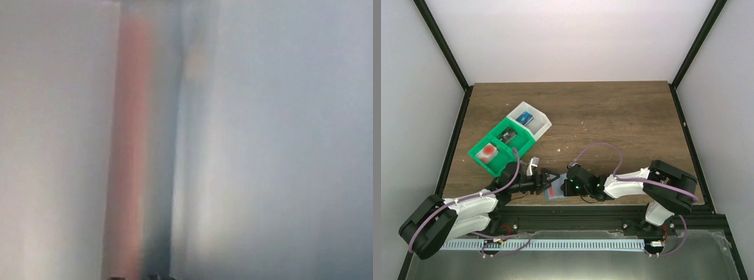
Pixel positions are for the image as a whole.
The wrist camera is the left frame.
- Give me a length estimate for the credit card at (133, 153). (Unit: inches) Answer in a sentence.
- The longest visible dimension of the credit card at (133, 153) is 1.9 inches.
- How far off is the credit card at (133, 153) from whoever took this picture? (Unit: inches) Answer in a sentence.
- The scene depth at the credit card at (133, 153) is 3.7 inches.
